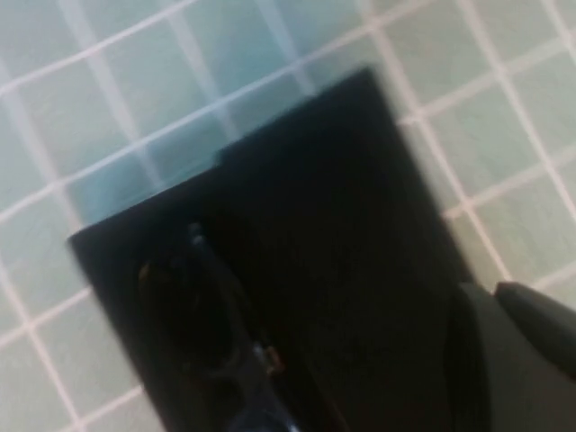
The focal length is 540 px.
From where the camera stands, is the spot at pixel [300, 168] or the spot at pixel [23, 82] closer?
the spot at pixel [300, 168]
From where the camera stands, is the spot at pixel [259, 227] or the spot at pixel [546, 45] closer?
the spot at pixel [259, 227]
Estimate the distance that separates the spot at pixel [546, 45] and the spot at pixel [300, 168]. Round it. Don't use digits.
fourteen centimetres
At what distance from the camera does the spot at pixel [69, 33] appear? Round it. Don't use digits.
twenty-five centimetres
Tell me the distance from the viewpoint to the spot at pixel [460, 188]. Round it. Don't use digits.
twenty-five centimetres
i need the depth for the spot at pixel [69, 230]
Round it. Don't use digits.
twenty-five centimetres
